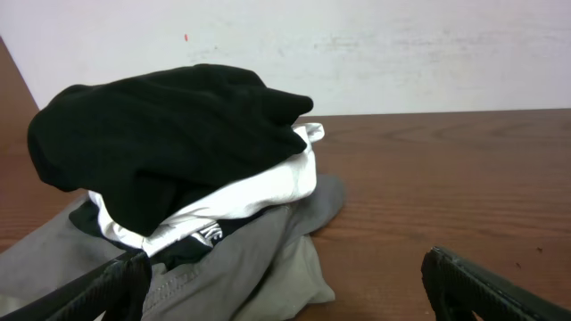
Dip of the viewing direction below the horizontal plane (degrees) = 32 deg
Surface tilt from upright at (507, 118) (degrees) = 90 deg
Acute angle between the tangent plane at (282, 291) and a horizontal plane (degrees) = 22 deg
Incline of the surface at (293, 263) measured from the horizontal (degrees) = 10 deg
